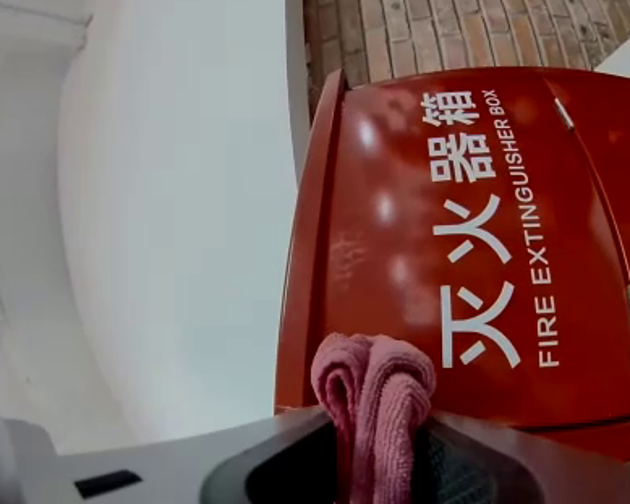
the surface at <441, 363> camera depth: 10.7cm
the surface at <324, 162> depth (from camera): 19.0cm
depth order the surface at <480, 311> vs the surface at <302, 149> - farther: the surface at <302, 149>
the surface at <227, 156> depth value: 56.6cm
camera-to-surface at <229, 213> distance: 58.6cm
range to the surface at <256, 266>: 57.4cm
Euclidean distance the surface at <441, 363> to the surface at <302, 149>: 50.7cm
